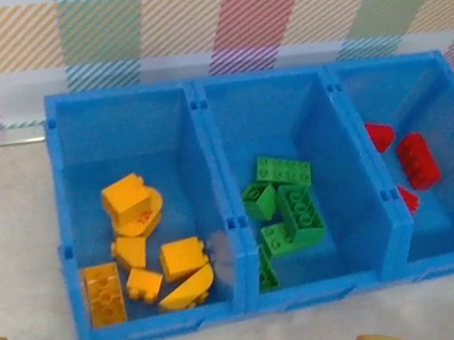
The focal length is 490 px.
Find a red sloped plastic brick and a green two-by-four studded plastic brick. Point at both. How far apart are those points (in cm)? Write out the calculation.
Red sloped plastic brick: pixel (422, 171), depth ≈ 57.7 cm
Green two-by-four studded plastic brick: pixel (279, 171), depth ≈ 56.1 cm
Offset across the image ≈ 17.6 cm
Depth offset = 57.7 − 56.1 = 1.6 cm
Distance = √(offset across the image² + depth offset²) = √(17.6² + 1.6²) = 17.7 cm
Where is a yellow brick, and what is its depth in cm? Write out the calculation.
Position in the image: (183, 255)
Edge pixels: (162, 264), (204, 253)
Span in pixels = √((204 − 162)² + (264 − 253)²) = 43 px
Real span ≈ 4.4 cm
Depth = focal length × real span ÷ span in pixels = 490 × 4.4 ÷ 43 = 50.1 cm
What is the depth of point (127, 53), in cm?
55.7
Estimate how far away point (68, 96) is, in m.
0.48
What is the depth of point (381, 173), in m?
0.47
